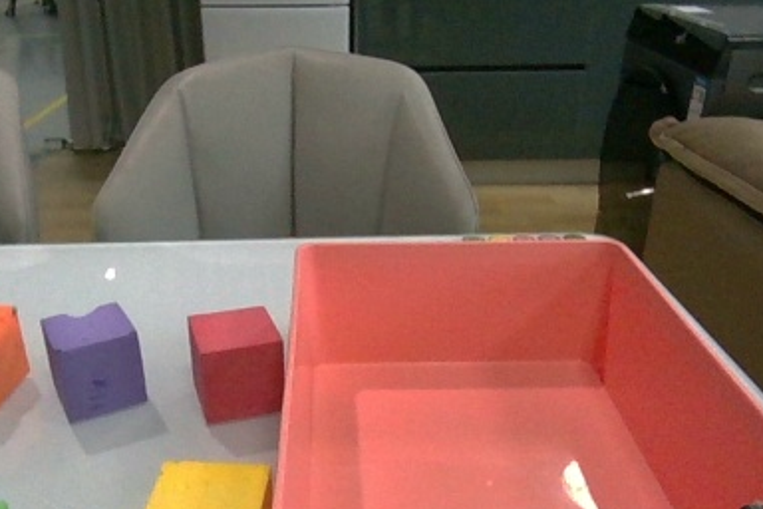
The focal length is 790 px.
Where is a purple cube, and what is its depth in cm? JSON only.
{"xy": [94, 350], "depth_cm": 55.8}
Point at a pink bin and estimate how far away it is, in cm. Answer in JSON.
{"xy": [523, 456], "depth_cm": 53.6}
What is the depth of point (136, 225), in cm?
99.5
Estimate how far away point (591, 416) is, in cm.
57.2
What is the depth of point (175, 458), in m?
0.546
